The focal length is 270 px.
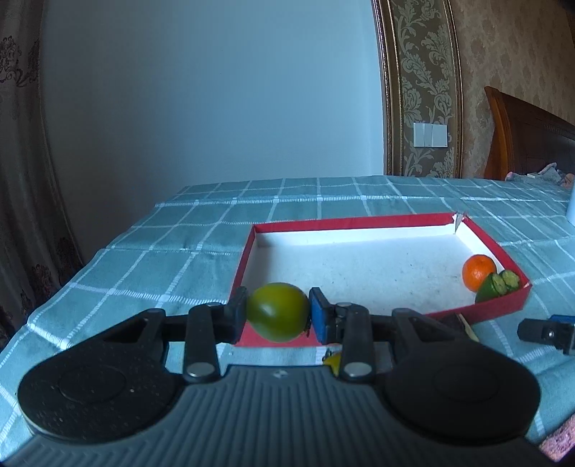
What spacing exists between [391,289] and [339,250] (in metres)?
0.10

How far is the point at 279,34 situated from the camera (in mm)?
708

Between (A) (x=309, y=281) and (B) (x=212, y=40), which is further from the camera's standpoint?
(B) (x=212, y=40)

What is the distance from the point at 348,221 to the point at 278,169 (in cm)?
57.0

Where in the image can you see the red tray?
(359,222)

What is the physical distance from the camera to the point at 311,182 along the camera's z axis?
0.65 meters

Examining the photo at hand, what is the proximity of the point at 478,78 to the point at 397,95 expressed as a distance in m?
0.56

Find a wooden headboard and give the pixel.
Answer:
[528, 140]

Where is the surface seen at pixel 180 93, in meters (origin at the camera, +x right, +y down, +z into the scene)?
(-0.319, -0.434, 0.747)

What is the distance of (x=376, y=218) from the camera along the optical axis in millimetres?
360

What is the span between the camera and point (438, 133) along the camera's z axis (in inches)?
33.16

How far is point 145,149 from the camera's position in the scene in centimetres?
79.5

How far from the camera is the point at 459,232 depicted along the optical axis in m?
0.34

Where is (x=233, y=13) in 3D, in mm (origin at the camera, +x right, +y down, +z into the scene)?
(-152, -701, 663)

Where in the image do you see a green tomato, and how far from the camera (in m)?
(277, 311), 0.127 m

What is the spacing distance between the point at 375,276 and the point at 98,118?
3.130 ft

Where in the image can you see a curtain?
(22, 180)

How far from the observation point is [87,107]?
0.69m

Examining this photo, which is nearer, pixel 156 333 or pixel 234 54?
pixel 156 333

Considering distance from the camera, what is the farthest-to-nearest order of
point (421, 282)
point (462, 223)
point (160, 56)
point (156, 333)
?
1. point (160, 56)
2. point (462, 223)
3. point (421, 282)
4. point (156, 333)

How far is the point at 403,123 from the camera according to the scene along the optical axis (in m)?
0.81
